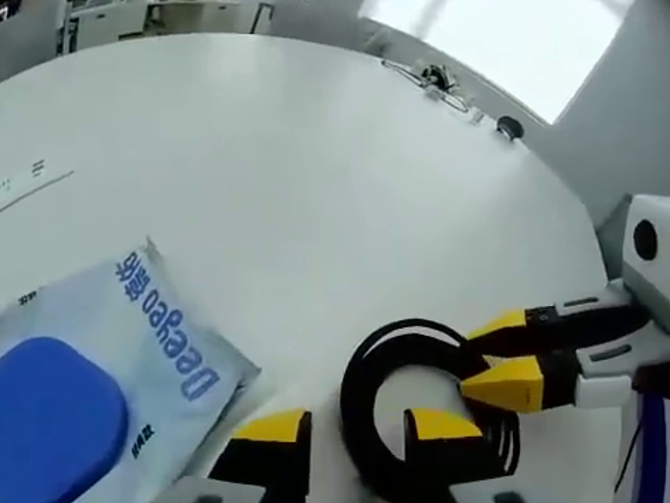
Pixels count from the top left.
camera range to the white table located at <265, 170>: 24.8 centimeters
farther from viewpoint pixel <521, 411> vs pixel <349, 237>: pixel <349, 237>
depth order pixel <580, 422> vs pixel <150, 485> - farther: pixel <580, 422>
